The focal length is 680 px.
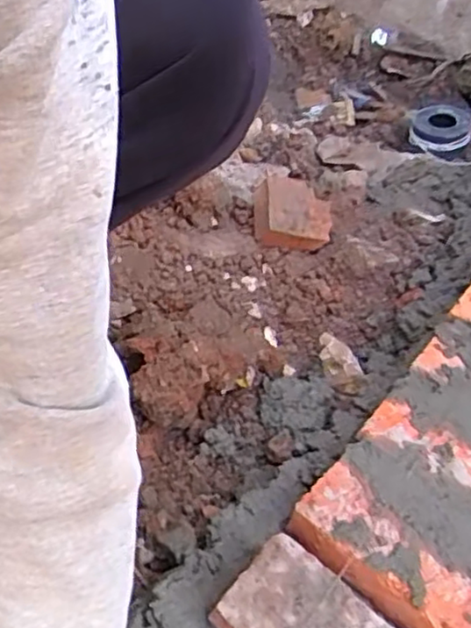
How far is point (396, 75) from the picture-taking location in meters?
1.239

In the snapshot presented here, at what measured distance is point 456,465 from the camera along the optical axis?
0.561 m

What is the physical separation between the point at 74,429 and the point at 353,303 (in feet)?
1.873

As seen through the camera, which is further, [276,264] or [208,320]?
[276,264]

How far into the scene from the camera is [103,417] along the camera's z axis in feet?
0.881

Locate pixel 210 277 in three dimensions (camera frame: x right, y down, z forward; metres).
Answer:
(-0.029, -0.041, 0.773)

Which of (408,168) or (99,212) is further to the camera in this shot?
(408,168)

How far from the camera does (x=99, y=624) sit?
0.930 feet

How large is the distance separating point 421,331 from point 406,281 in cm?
10.3

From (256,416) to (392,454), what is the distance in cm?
14.1

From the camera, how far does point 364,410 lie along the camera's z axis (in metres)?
0.617

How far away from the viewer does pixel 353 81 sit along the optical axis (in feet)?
4.102

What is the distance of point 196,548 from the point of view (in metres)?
0.518

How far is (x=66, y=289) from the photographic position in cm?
24.3

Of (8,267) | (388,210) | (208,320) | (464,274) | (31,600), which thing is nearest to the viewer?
(8,267)

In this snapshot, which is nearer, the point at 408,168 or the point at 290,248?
the point at 290,248

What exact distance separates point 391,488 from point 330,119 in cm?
78.6

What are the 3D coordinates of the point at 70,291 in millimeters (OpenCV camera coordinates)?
(-60, -8, 243)

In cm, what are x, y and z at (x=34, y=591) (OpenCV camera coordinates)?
(-8.1, 11.2, 27.0)

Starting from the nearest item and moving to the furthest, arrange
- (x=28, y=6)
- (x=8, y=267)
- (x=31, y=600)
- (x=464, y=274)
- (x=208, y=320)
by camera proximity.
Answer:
(x=28, y=6), (x=8, y=267), (x=31, y=600), (x=208, y=320), (x=464, y=274)

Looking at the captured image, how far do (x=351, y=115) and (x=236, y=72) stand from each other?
2.974ft

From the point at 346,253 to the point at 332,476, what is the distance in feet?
1.188

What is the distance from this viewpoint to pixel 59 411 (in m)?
0.250
